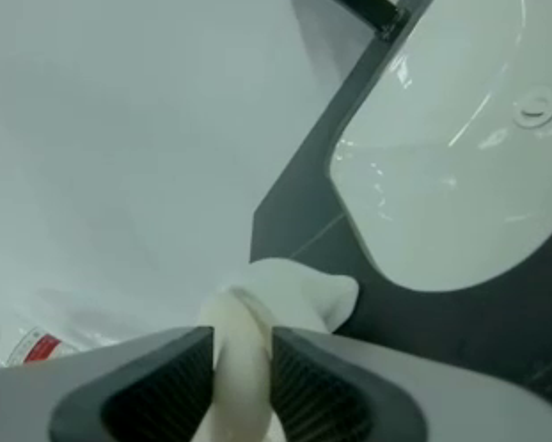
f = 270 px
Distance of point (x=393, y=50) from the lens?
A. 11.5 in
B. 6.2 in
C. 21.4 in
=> A
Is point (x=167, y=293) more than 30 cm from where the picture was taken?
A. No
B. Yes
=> B
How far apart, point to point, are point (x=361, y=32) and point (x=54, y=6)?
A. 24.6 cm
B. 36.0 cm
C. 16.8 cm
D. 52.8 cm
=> D
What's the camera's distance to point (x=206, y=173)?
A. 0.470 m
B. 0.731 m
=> A
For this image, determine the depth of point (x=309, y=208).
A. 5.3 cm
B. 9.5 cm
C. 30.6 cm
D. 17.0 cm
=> C
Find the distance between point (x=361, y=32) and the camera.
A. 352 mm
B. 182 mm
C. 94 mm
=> A
